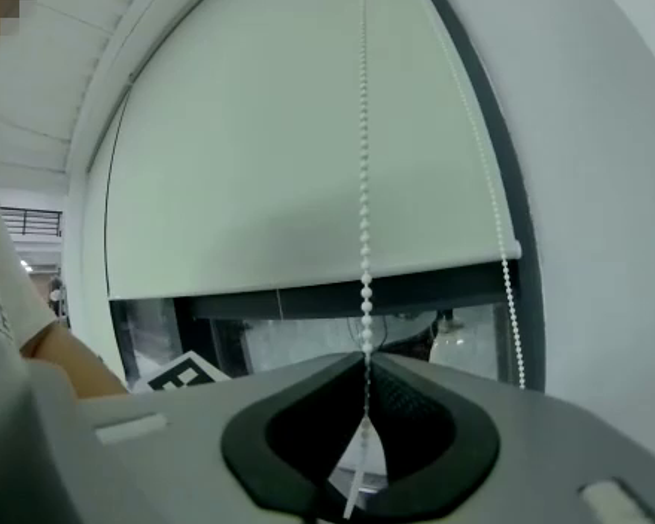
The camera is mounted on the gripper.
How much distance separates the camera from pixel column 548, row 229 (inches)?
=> Roughly 8.2 in
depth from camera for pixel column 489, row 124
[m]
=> Roughly 0.237 m
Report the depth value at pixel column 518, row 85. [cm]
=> Roughly 19.7 cm
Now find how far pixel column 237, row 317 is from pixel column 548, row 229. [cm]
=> Roughly 65.6 cm
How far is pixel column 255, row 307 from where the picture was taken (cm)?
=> Roughly 52.6 cm
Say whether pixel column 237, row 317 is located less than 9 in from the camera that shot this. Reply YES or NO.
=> NO
